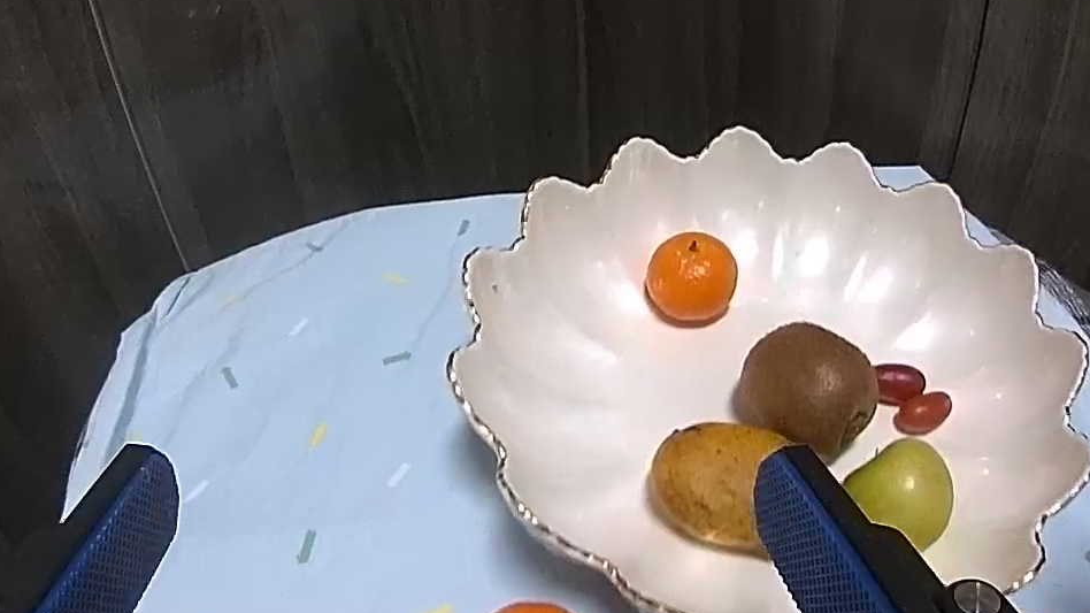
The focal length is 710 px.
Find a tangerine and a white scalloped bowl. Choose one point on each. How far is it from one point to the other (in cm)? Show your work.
Tangerine: pixel (690, 276), depth ≈ 33.2 cm
White scalloped bowl: pixel (567, 389), depth ≈ 31.6 cm
Offset in the image plane ≈ 8.1 cm
Depth offset = 33.2 - 31.6 = 1.6 cm
Straight-line distance = sqrt(offset in the image plane^2 + depth offset^2) = sqrt(8.1^2 + 1.6^2) = 8.3 cm
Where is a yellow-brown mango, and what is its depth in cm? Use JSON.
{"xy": [711, 487], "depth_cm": 23.7}
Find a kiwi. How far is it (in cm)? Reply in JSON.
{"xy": [808, 389], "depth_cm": 25.2}
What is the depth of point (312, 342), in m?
0.37
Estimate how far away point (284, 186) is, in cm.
53.6
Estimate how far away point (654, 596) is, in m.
0.22
